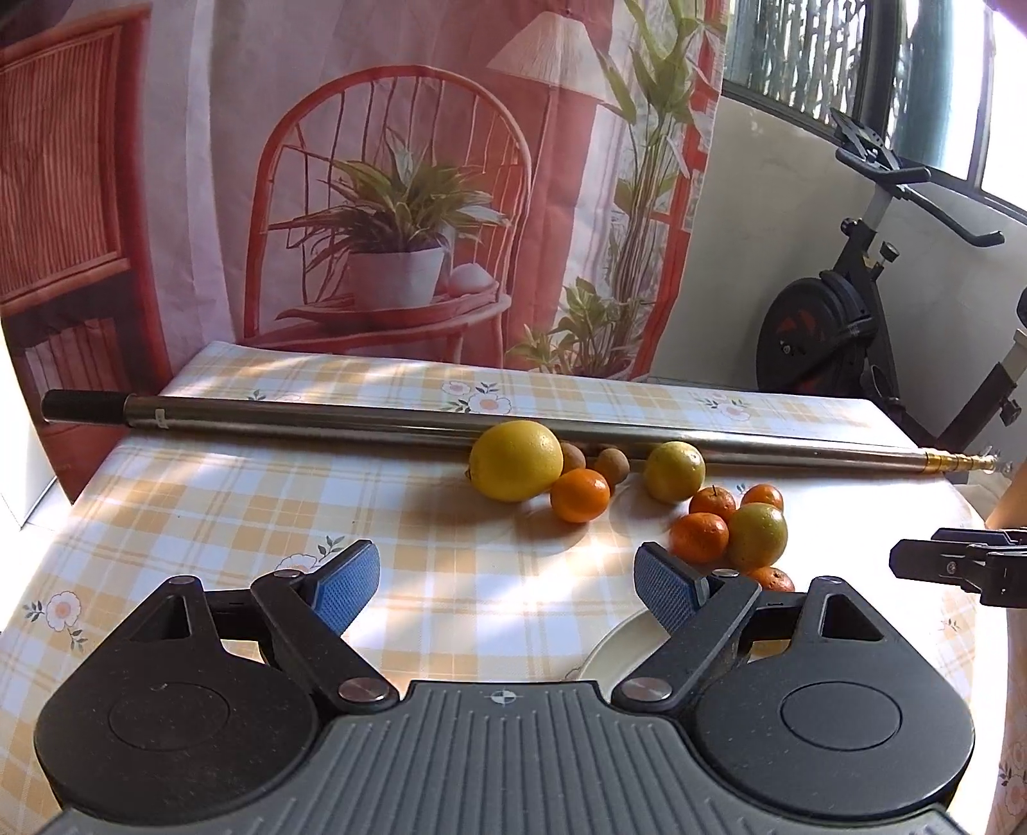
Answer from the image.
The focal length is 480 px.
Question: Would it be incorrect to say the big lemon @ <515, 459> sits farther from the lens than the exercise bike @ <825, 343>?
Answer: Yes.

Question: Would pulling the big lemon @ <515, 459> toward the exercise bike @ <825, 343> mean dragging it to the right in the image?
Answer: Yes.

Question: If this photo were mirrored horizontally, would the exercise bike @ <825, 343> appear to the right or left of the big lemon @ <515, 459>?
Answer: Left.

